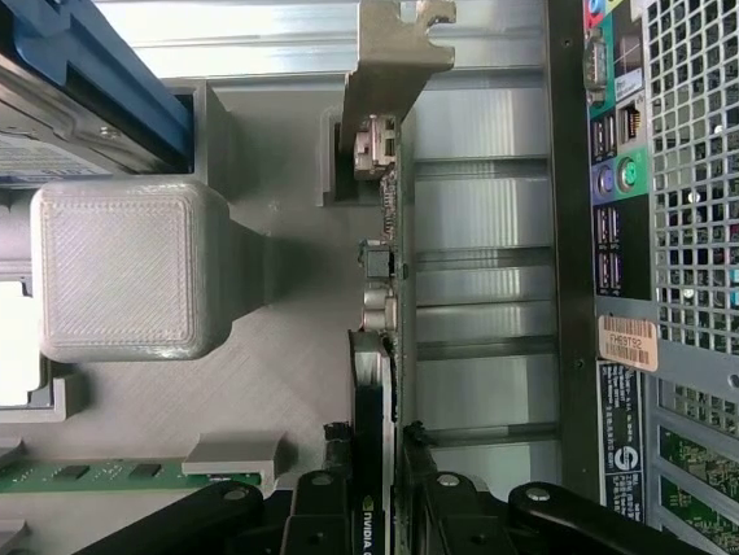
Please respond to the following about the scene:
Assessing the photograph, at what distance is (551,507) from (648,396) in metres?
0.141

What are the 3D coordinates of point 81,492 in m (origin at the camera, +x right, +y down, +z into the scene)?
(-0.111, 0.083, 0.190)

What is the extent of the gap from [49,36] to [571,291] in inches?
7.66

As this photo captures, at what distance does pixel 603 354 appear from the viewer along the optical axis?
208 mm

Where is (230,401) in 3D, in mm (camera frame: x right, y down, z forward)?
(-60, 53, 217)

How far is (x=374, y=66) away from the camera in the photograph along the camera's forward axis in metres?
0.102

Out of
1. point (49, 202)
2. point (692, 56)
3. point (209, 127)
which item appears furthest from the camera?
point (209, 127)

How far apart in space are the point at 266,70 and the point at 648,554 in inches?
8.32

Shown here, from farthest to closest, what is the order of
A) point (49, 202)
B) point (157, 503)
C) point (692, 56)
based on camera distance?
point (157, 503)
point (692, 56)
point (49, 202)

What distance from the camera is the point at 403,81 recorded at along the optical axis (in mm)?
110

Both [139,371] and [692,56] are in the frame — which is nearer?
[692,56]

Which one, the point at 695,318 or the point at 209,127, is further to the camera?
the point at 209,127

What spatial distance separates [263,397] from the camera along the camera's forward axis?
0.219 m

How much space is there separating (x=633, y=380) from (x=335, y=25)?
0.197 metres

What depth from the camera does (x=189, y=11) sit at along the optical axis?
217 mm

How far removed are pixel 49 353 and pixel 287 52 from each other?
0.180 metres

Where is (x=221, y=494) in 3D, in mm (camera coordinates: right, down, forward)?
(-29, 42, 96)

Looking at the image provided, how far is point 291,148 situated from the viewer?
0.218 metres

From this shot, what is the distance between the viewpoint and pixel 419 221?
0.739 feet

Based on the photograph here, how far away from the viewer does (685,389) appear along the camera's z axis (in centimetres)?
17.6

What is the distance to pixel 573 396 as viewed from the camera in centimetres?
21.7

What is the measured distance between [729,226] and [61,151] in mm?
189

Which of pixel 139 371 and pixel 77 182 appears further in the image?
pixel 139 371
